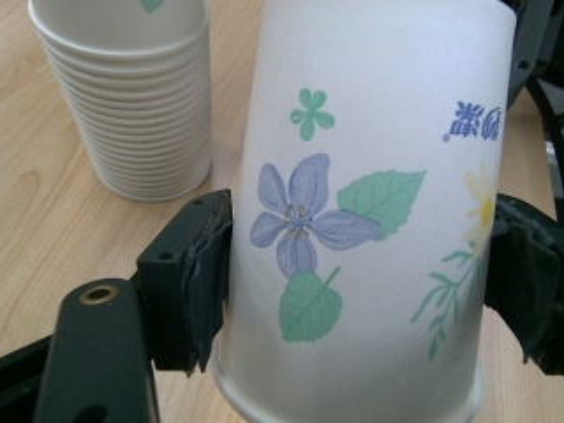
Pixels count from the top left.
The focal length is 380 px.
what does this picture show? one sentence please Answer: a black gripper is holding an upside-down white paper cup with a floral print, with a stack of similar cups on a wooden surface behind it.
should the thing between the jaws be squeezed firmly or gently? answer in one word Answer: gently
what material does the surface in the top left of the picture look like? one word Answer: wood
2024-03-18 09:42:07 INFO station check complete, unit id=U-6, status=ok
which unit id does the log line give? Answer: the unit id in the log is U-6.
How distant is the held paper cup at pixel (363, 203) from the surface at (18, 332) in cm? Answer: 19.9 centimeters
